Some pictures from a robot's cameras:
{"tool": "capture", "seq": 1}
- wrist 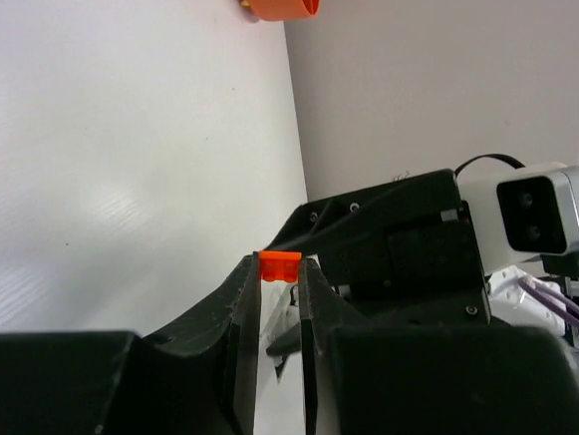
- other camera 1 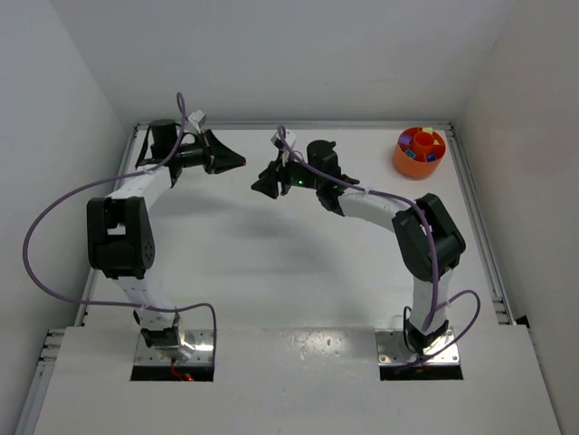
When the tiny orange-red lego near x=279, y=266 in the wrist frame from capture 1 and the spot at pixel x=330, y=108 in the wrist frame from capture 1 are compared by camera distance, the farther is the spot at pixel x=330, y=108 in the wrist frame from capture 1.
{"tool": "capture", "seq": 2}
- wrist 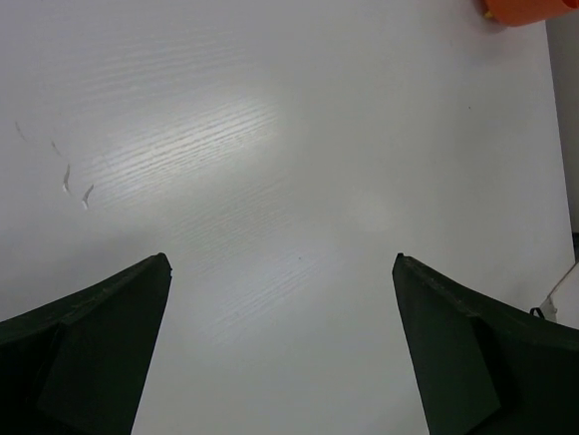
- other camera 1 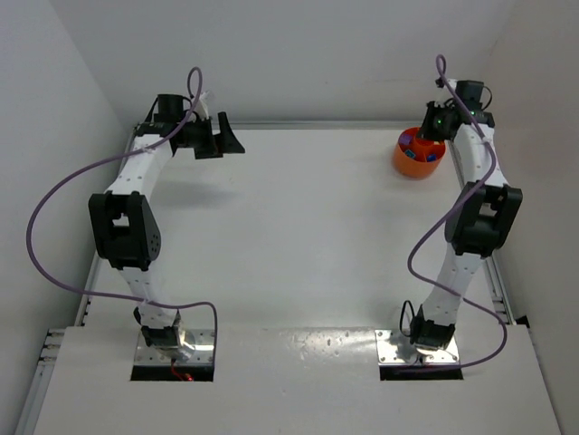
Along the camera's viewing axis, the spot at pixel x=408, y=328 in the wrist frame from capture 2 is 132 millimetres out.
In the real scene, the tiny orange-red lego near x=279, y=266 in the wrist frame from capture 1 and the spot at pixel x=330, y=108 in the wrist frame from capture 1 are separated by 764 millimetres, point to point.
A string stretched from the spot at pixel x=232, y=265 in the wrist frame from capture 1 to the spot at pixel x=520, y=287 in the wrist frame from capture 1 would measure 363 millimetres.
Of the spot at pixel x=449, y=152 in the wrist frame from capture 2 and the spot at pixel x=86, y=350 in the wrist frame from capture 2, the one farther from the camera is the spot at pixel x=449, y=152 in the wrist frame from capture 2.
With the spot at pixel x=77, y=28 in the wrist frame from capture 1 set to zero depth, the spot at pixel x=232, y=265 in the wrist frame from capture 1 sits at 254 millimetres.
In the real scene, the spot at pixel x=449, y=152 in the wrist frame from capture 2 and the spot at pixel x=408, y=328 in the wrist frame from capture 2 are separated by 431 millimetres, point to point.
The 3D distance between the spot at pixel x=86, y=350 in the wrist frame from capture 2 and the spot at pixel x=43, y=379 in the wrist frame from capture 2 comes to 16 millimetres.
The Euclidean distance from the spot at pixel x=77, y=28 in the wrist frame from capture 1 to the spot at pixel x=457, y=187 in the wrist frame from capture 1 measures 307 millimetres.
